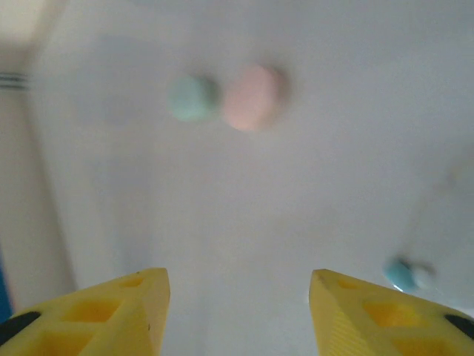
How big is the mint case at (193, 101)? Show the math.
Physical size ≈ 4.1 cm
Opposite edges: (193, 77), (193, 119)
Apparent size = 119 − 77 = 42 px
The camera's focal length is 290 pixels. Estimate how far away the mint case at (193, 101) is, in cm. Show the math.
Distance = focal length × physical size ÷ apparent size = 290 × 4.1 ÷ 42 = 28.3 cm
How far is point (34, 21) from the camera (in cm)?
59.1
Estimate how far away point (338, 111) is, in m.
0.218
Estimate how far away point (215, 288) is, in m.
0.356
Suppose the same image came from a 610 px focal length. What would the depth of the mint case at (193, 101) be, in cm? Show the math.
Distance = focal length × physical size ÷ apparent size = 610 × 4.1 ÷ 42 = 59.5 cm
